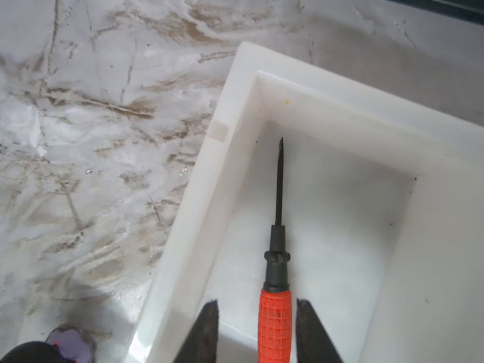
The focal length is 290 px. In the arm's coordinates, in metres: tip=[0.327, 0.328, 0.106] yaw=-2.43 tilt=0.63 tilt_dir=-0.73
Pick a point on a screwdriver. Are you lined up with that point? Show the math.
Screwdriver: at (277, 299)
Going straight down, the gripper lands at: (271, 268)
Offset right in the picture ≈ 0.003 m
Offset up in the picture ≈ -0.015 m
Picture right, in the arm's axes = (cos(yaw), sin(yaw)) = (cos(-2.43), sin(-2.43)) = (-0.757, -0.653)
Picture up, in the arm's axes = (-sin(yaw), cos(yaw)) = (0.653, -0.757)
Move = offset right × picture right + offset up × picture up = 0.003 × (-0.757, -0.653) + (-0.015) × (0.653, -0.757) = (-0.012, 0.009) m
New position = tip + move = (0.327, 0.328) + (-0.012, 0.009) = (0.315, 0.337) m
Length of the move = √((-0.012)² + 0.009²) = 0.015 m
Lined up (within 0.02 m)? 0.015 < 0.02, so yes
